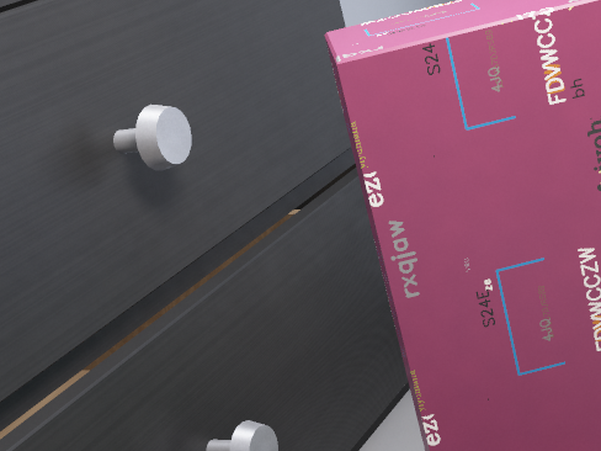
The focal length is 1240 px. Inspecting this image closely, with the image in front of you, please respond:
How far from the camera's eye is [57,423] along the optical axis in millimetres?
490

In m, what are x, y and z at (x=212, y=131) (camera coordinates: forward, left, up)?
(0.589, 0.041, 0.045)

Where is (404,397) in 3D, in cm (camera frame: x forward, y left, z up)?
(76.4, -6.4, -10.6)

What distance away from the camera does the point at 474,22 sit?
0.30 meters

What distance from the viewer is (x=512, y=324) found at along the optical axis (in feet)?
1.05

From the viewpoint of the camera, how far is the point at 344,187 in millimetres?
695

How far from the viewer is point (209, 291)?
58.2 cm

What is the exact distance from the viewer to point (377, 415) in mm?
711

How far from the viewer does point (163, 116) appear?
1.679ft

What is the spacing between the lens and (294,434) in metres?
0.64

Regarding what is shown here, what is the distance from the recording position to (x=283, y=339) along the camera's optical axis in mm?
631
